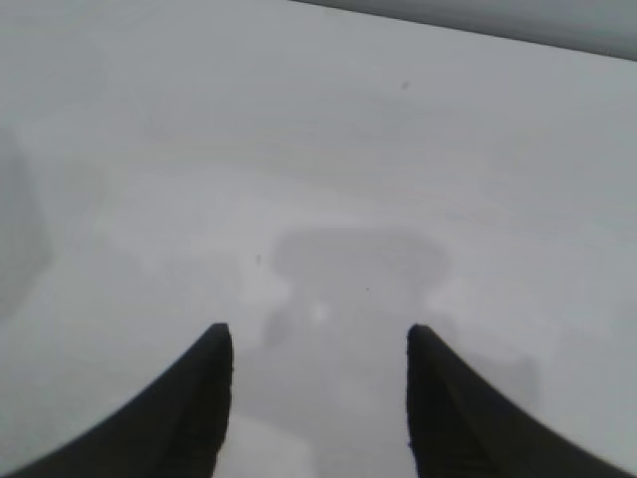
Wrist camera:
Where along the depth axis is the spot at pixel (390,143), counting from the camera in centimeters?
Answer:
Somewhere near 30.8 cm.
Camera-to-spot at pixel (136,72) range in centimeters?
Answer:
33.5 cm.
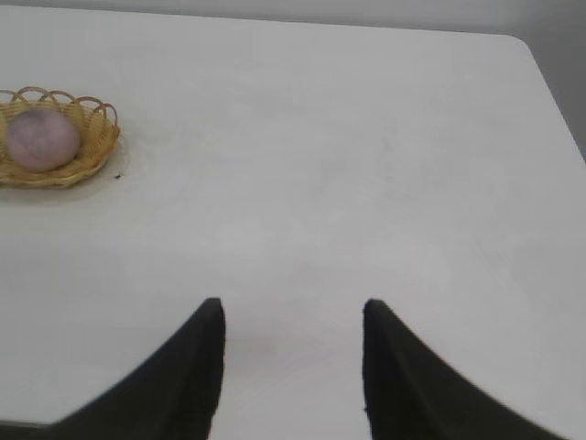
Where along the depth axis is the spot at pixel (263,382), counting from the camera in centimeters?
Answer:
Somewhere near 32.2 cm.
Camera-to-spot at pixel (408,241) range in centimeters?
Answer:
40.5 cm.
